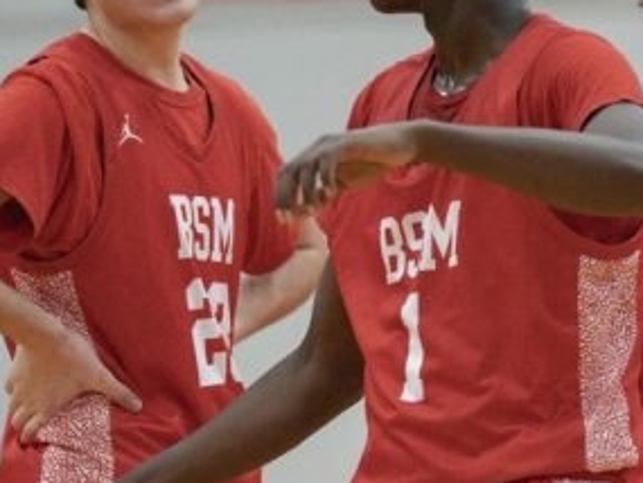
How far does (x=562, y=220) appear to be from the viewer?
6.30 m

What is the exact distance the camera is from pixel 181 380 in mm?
7597

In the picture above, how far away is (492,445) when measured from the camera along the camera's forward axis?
630 centimetres

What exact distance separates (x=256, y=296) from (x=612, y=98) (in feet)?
8.26

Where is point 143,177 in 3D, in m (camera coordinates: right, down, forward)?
(-0.30, -0.11, 7.61)

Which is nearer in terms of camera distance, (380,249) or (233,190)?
(380,249)

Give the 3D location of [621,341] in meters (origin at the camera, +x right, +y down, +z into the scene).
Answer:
(0.43, 0.14, 6.39)

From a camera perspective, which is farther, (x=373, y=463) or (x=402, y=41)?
(x=402, y=41)

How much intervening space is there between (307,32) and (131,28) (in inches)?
387

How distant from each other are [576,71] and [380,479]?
709 mm

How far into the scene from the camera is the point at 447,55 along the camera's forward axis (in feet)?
21.7

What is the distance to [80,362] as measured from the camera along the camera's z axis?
732cm

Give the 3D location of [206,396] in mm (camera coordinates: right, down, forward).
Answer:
(-196, 263, 7667)

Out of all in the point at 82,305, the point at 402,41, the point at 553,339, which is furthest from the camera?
the point at 402,41

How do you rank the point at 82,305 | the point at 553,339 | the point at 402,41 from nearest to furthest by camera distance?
the point at 553,339, the point at 82,305, the point at 402,41

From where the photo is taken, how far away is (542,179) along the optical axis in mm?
5665

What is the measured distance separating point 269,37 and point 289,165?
1227 centimetres

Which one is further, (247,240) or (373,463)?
(247,240)

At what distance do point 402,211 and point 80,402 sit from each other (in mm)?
1090

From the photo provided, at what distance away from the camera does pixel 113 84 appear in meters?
7.71

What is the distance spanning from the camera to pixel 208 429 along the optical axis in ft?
22.2

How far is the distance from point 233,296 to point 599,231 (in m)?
1.76

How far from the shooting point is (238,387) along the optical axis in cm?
788
